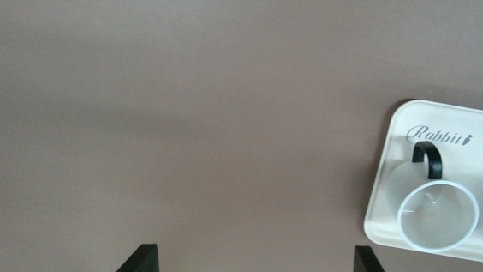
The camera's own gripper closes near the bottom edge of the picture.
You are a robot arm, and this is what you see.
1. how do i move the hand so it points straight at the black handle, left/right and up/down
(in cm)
right by 19.0 cm, then up by 2.9 cm
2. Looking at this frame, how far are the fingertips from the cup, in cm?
roughly 38.6 cm
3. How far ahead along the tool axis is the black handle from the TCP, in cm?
roughly 24.6 cm
